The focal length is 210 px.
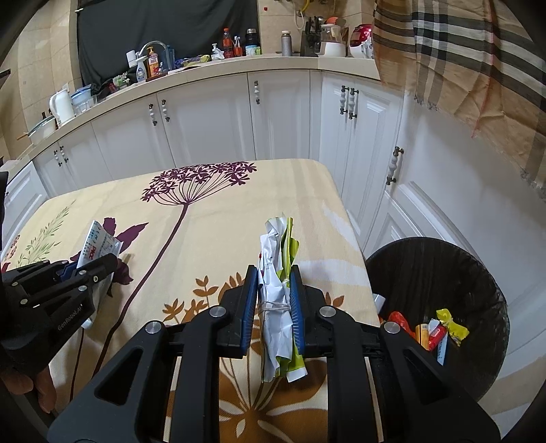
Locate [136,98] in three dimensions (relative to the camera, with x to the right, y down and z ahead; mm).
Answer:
(-653, -576, 713)

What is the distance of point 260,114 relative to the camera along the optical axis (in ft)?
3.038

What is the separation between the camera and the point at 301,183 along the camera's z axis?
0.251 meters

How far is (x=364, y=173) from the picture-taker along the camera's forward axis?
2.265ft

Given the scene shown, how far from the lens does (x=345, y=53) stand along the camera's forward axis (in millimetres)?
841

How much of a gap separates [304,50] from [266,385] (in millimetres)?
1479

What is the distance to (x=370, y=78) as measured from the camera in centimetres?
47.0

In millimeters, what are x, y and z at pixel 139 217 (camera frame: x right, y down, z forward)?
(-171, -3, 227)

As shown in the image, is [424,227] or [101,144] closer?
[424,227]

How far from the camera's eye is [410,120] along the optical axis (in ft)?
1.303

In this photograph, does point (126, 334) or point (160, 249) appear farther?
point (160, 249)

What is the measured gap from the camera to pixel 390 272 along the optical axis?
0.279 m

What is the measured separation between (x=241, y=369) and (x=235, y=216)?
147mm

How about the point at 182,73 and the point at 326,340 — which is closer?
the point at 326,340

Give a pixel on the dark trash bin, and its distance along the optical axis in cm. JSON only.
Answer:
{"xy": [440, 293], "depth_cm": 26.4}

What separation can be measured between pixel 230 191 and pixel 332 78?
797mm

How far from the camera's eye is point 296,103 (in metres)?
0.914

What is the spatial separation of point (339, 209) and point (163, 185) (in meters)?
0.242
